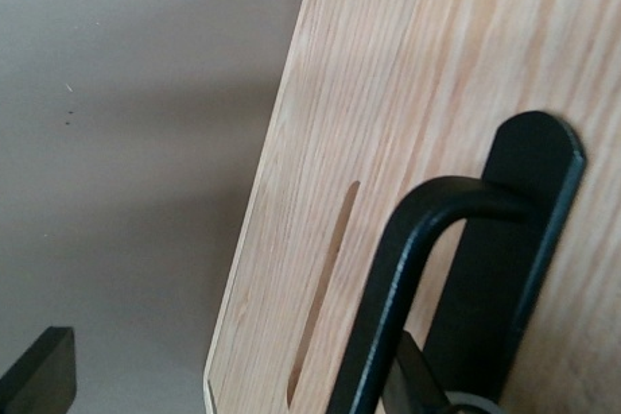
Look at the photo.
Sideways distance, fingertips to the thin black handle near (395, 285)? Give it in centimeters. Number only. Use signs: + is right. +4
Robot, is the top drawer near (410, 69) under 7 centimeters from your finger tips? No.
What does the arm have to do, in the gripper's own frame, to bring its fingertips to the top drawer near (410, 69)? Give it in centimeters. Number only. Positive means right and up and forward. [+7, +7, +5]
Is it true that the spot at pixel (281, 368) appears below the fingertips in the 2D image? Yes.
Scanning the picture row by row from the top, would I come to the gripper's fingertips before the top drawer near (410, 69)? No.
